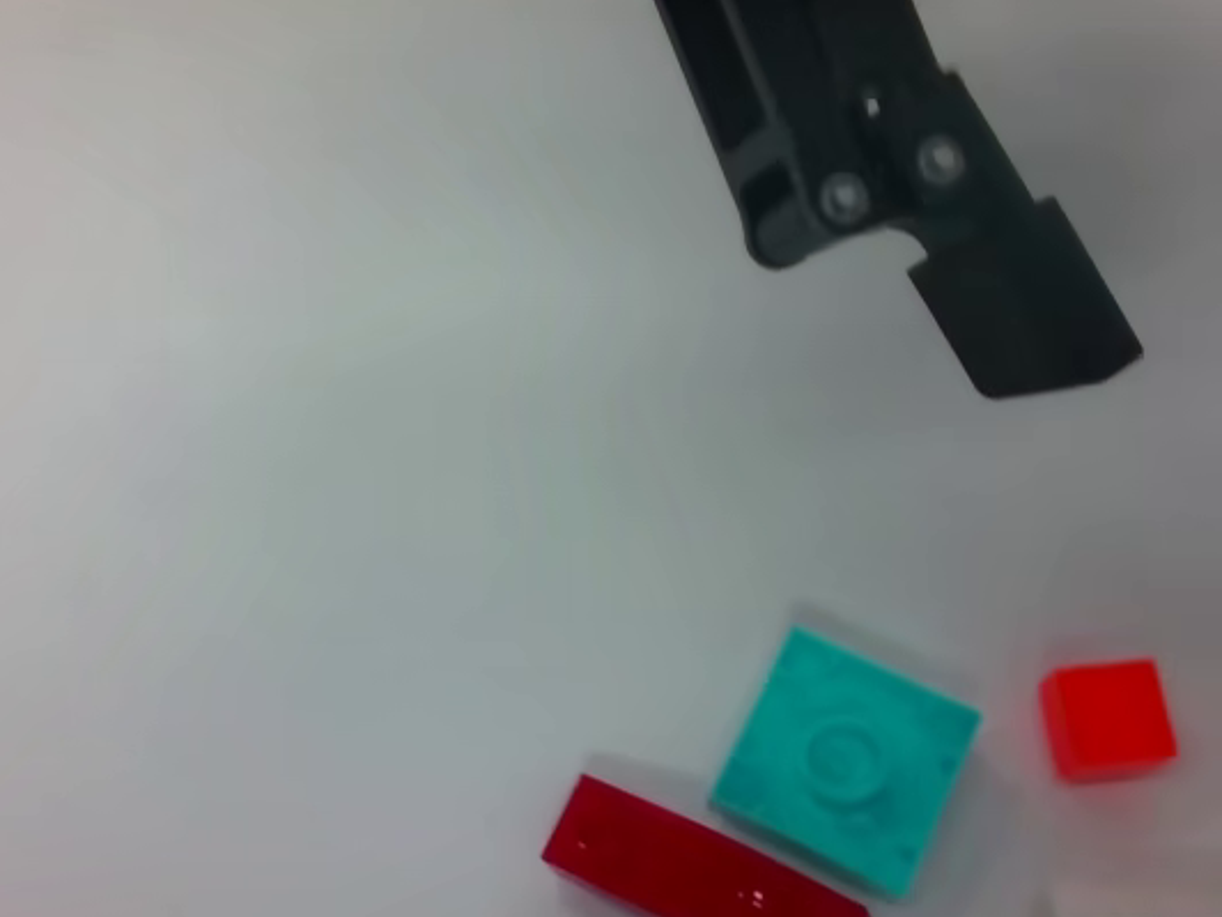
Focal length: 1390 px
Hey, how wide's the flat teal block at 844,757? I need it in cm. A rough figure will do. 3 cm wide.
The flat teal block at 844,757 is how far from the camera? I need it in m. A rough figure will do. The camera is 0.22 m from the flat teal block at 844,757.
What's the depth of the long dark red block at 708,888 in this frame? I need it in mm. I'd say 210 mm.
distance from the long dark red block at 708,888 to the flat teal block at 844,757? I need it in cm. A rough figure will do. It comes to 3 cm.
